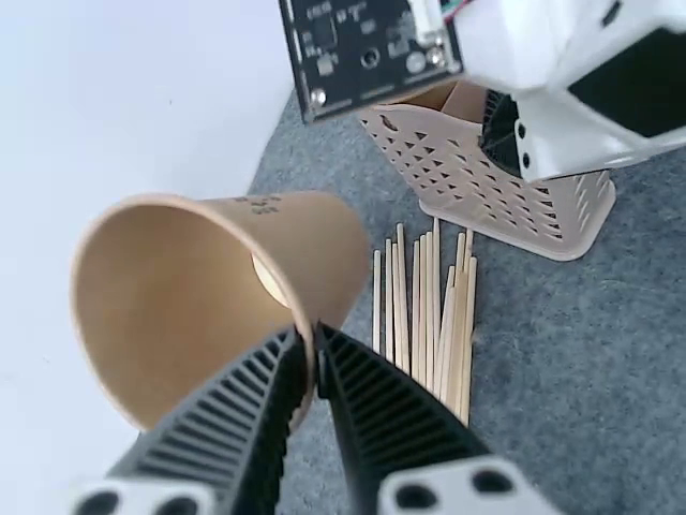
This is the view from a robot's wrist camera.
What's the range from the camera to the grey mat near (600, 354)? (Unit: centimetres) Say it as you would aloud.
thirty centimetres
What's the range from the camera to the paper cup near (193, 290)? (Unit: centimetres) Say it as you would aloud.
eighteen centimetres
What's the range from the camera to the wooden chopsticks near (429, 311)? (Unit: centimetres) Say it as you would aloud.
thirty-five centimetres
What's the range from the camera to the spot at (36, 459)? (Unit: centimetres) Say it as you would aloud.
forty-six centimetres
